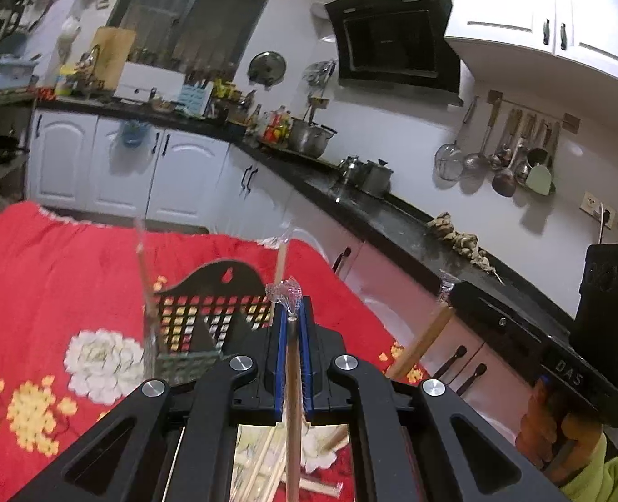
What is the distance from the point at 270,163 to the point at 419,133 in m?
0.727

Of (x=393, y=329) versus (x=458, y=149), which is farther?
(x=458, y=149)

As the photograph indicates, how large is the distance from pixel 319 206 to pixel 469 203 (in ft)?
2.097

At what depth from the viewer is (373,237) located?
2.151 feet

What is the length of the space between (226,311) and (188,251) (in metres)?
0.278

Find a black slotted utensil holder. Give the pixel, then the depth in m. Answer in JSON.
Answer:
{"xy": [216, 313], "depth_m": 0.302}

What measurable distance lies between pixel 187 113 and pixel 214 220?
828mm

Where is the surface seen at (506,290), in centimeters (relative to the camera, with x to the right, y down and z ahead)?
(60.6, 12.4, 69.3)

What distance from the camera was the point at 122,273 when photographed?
39.0 cm

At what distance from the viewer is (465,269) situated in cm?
69.6

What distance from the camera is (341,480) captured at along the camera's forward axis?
24.4 cm

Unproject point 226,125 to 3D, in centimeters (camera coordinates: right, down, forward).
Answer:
(-56.6, -88.0, 175.7)

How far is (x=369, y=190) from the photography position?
1.264 meters

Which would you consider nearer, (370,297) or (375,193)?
(370,297)

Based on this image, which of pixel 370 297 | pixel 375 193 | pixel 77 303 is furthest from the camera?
pixel 375 193

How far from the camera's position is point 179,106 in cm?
163.3

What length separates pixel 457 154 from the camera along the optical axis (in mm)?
1001

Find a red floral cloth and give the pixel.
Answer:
(39, 271)

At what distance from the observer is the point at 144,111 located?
1285 millimetres
